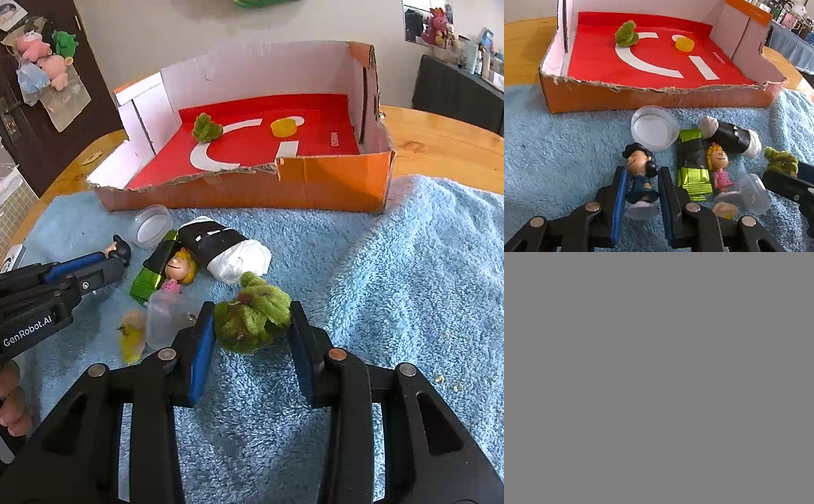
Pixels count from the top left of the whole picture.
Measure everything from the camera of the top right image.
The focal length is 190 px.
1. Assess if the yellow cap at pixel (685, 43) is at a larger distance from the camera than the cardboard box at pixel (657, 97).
yes
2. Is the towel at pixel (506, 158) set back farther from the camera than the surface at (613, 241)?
yes
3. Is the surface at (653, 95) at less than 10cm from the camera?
no
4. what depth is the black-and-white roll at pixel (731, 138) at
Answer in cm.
15.0cm
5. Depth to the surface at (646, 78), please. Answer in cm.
20.3cm
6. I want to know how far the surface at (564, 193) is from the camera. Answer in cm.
11.1cm
